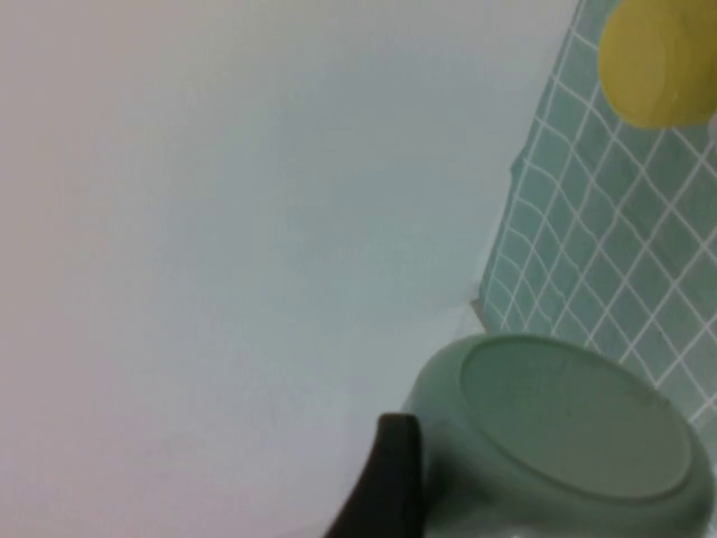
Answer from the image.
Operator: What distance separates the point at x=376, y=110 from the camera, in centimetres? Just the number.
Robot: 55.1
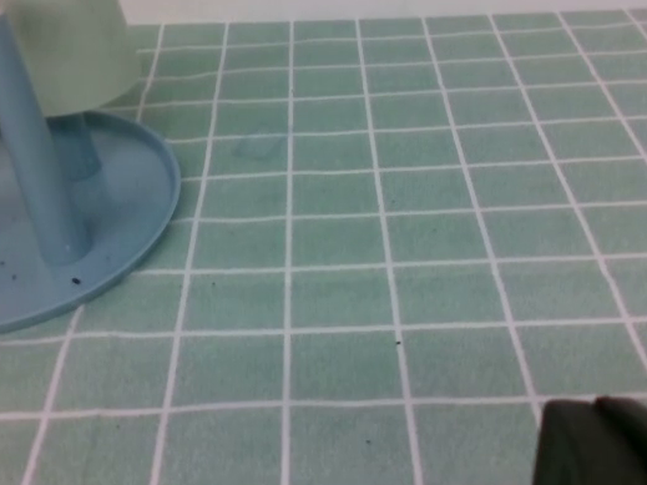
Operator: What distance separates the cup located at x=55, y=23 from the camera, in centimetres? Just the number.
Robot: 30.7
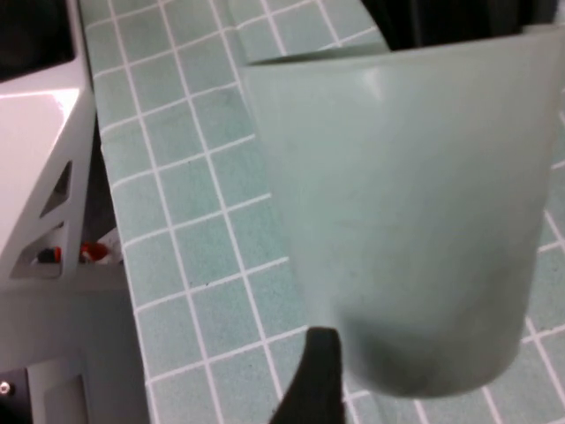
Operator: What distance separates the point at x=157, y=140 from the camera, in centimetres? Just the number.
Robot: 39.2
